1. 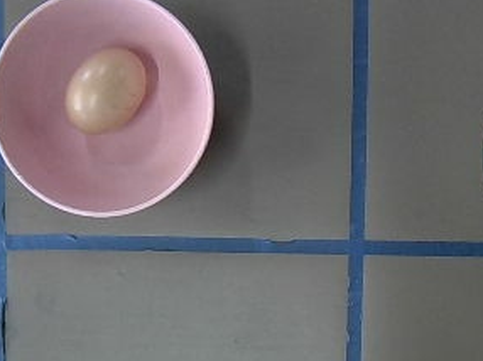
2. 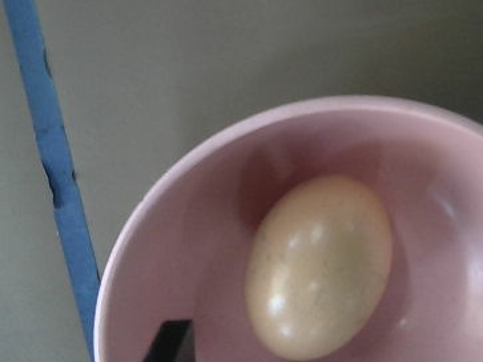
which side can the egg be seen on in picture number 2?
Right
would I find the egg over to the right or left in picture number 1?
Left
